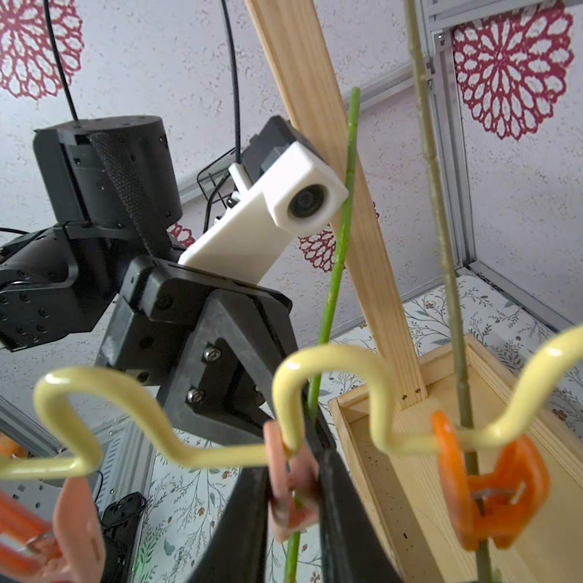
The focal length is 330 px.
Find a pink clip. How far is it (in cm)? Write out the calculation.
Position in the image: (295, 474)
Endpoints: (270, 482), (317, 479)
Apparent span = sqrt((317 - 270)^2 + (482 - 479)^2) = 47 px
Real span: about 1.2 cm
Distance from the camera = focal length * real span / apparent span = 330 * 1.2 / 47 = 8.4 cm
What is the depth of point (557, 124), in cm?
40.2
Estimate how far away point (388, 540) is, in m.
0.353
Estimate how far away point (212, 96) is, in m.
0.511
